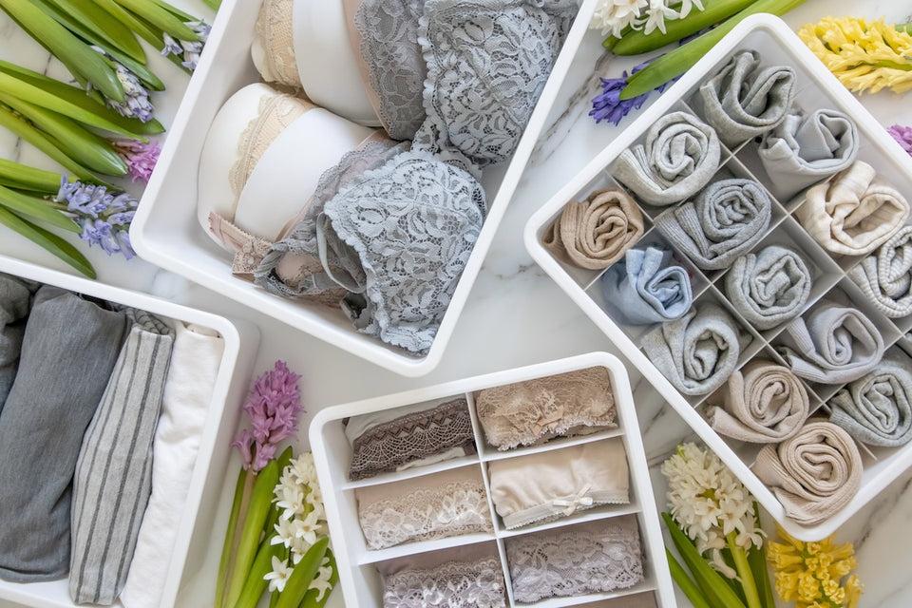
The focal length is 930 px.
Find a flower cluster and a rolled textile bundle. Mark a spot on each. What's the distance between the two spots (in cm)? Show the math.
Flower cluster: at (298, 524), depth ≈ 80.9 cm
Rolled textile bundle: at (718, 222), depth ≈ 73.9 cm
Difference in the image plane ≈ 42.8 cm
Depth difference = 80.9 - 73.9 = 7.0 cm
Distance = √(difference in the image plane² + depth difference²) = √(42.8² + 7.0²) = 43.4 cm
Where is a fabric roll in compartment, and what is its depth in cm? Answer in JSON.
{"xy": [408, 437], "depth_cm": 78.8}
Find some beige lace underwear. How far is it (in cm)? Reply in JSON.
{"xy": [547, 408], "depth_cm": 78.3}
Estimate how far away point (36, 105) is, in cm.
81.7
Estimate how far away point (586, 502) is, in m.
0.769
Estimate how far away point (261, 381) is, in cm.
84.2
